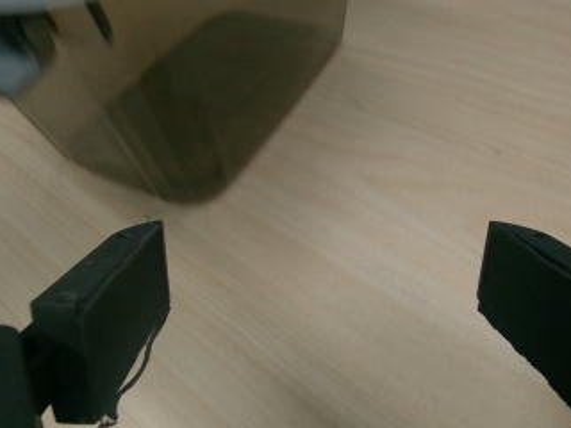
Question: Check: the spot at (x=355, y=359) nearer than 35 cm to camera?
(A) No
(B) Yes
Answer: (B) Yes

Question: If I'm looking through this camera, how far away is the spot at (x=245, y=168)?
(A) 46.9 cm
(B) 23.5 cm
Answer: (B) 23.5 cm

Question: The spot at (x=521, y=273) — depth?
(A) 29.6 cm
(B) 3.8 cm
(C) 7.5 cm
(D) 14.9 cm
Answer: (C) 7.5 cm

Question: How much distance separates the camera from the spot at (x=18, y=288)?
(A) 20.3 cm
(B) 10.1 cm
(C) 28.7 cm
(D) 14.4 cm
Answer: (A) 20.3 cm

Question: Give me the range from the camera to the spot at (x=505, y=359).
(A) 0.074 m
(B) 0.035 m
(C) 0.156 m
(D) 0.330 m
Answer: (C) 0.156 m

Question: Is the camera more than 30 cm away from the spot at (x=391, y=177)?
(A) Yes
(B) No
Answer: (B) No

